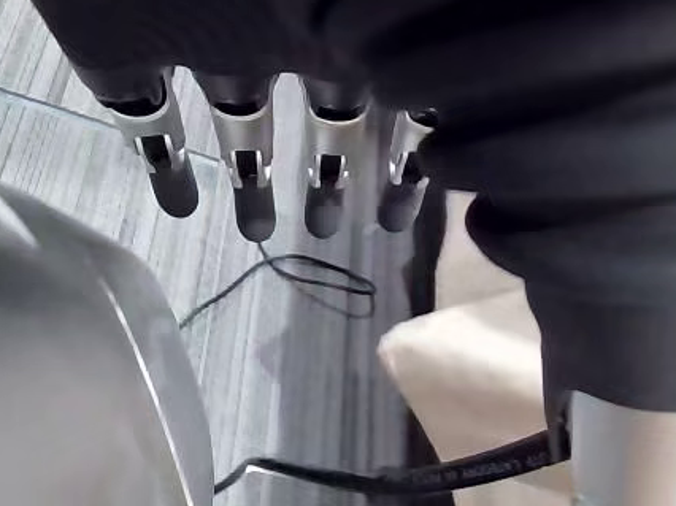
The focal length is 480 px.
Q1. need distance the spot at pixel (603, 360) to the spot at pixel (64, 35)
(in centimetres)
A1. 10.1

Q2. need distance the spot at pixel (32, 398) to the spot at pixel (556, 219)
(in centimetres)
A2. 12.3

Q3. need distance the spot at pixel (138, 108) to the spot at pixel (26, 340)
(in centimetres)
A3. 6.6

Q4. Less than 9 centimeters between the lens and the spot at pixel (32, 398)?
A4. no

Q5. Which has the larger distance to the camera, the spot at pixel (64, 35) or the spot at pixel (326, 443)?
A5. spot at pixel (326, 443)

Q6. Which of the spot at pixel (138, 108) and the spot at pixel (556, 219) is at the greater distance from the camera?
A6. spot at pixel (138, 108)

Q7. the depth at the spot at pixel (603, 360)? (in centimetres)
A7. 6.8

